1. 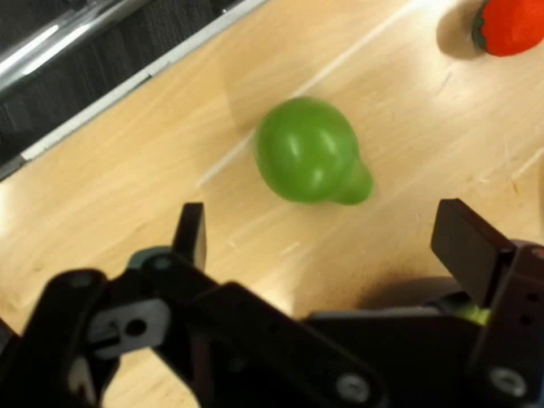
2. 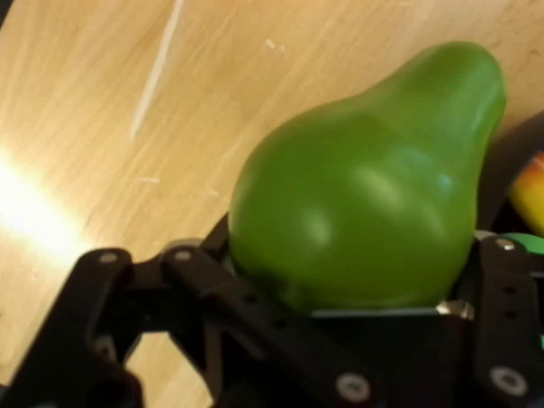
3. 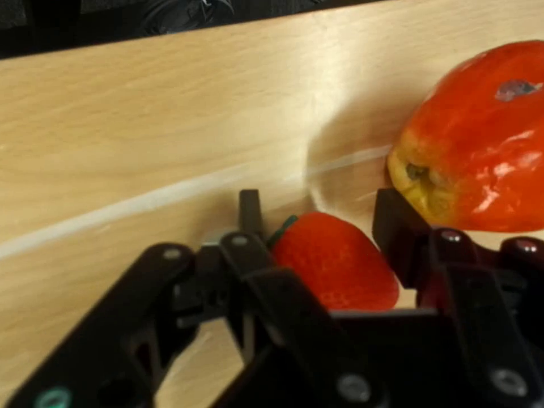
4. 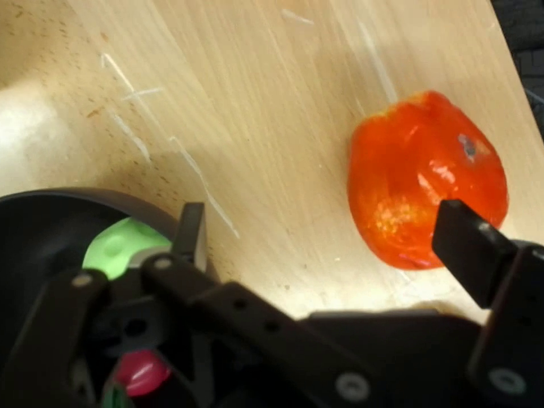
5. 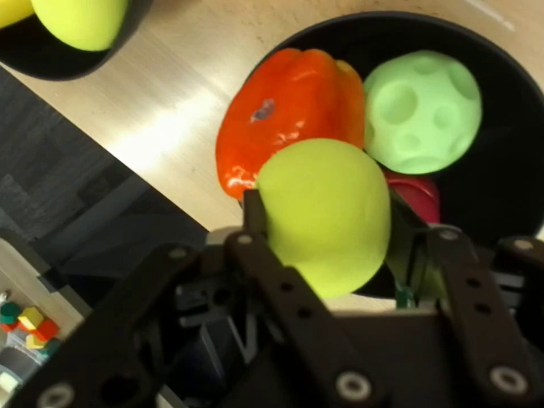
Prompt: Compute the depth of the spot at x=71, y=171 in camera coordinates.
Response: 150.9 cm

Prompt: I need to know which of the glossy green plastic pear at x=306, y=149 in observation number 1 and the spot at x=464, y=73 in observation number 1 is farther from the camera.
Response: the spot at x=464, y=73 in observation number 1

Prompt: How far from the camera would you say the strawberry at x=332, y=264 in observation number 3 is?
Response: 13.7 cm

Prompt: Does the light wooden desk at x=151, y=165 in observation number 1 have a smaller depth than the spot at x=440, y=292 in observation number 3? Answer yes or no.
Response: no

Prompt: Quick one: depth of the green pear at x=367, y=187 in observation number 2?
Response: 10.2 cm

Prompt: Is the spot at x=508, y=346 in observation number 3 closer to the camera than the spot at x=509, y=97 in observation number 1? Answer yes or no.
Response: yes

